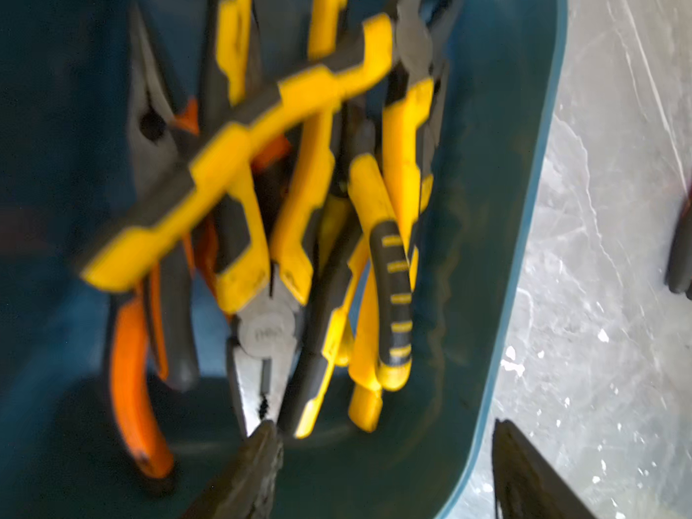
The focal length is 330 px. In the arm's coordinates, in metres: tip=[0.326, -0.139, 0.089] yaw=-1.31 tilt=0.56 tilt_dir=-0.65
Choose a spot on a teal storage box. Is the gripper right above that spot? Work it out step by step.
Teal storage box: at (21, 477)
Spot straight below the gripper: (330, 363)
Offset right in the picture ≈ -0.099 m
Offset up in the picture ≈ -0.016 m
Picture right, in the arm's axes = (cos(yaw), sin(yaw)) = (cos(-1.31), sin(-1.31)) = (0.258, -0.966)
Picture up, in the arm's axes = (-sin(yaw), cos(yaw)) = (0.966, 0.258)
Move = offset right × picture right + offset up × picture up = -0.099 × (0.258, -0.966) + (-0.016) × (0.966, 0.258) = (-0.041, 0.092) m
Goal = tip + move = (0.326, -0.139) + (-0.041, 0.092) = (0.285, -0.047) m
Distance to move = √((-0.041)² + 0.092²) = 0.101 m
Lined up (within 0.02 m)? 0.101 ≥ 0.02, so no
